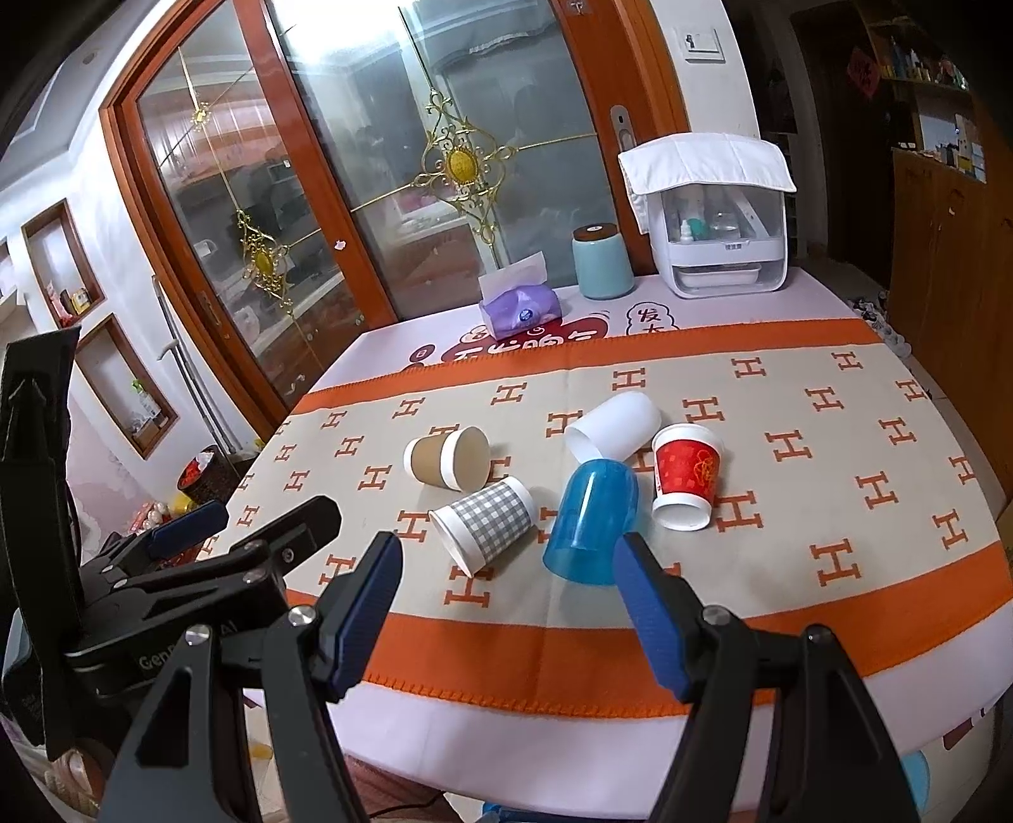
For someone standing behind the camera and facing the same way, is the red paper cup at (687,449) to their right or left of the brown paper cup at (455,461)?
right

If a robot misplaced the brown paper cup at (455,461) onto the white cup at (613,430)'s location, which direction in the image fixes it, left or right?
left

